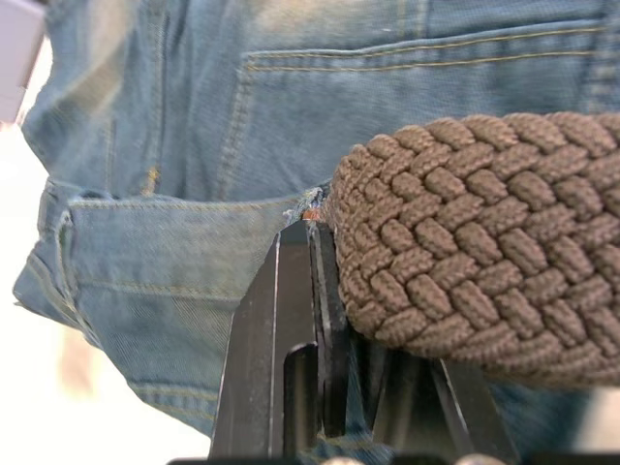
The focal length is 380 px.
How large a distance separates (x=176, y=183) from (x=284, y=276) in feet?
0.573

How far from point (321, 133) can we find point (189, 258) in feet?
0.244

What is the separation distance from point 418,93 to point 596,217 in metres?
0.095

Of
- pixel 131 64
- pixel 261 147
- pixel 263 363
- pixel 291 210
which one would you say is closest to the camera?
pixel 263 363

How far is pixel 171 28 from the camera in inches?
9.80

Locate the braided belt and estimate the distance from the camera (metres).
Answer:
(465, 263), 0.057 metres

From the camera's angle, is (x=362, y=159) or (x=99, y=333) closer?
(x=362, y=159)

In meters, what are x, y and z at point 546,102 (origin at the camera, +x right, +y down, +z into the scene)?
(0.070, -0.036, 0.109)

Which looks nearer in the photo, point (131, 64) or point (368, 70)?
point (368, 70)

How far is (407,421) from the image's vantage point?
0.061 m

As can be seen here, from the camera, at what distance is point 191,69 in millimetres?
229

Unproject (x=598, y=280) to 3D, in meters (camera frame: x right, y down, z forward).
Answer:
(0.041, 0.008, 0.053)

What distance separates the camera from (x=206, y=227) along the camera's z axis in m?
0.147

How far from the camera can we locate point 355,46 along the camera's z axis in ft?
0.505

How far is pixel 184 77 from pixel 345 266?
0.214m

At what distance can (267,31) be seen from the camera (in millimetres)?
185

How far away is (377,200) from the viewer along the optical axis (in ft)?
0.207

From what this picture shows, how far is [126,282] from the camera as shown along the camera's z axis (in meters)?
0.160
